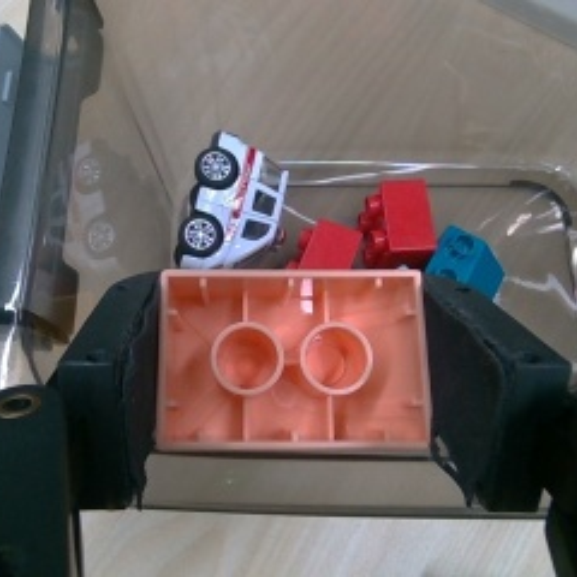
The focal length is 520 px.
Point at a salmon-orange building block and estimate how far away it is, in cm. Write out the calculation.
Pixel: (292, 361)
Edge pixels: (290, 270), (290, 450)
Size in the image = 450 - 270 = 180 px
Physical size: about 3.1 cm
Distance = focal length * physical size / size in the image = 520 * 3.1 / 180 = 9.0 cm
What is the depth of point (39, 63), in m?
0.130
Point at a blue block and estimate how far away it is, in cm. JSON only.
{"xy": [467, 258], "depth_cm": 20.7}
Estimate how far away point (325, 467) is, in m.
0.095
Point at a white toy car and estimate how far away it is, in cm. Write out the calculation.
Pixel: (232, 205)
Edge pixels: (191, 196), (280, 218)
Size in the image = sqrt((280 - 191)^2 + (218 - 196)^2) = 92 px
Physical size: about 3.7 cm
Distance = focal length * physical size / size in the image = 520 * 3.7 / 92 = 20.9 cm
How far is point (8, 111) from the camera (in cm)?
14.6
